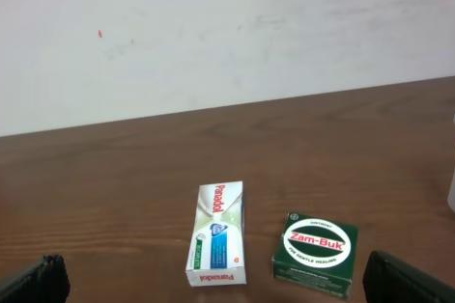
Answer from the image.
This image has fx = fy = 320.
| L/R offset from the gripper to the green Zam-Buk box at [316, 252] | 92 mm to the right |
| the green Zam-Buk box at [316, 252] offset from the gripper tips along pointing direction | 131 mm |
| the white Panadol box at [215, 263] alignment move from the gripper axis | 8 mm to the right; 127 mm down |
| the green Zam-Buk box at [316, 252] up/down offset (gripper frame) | 115 mm down |
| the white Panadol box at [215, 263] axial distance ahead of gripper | 130 mm |
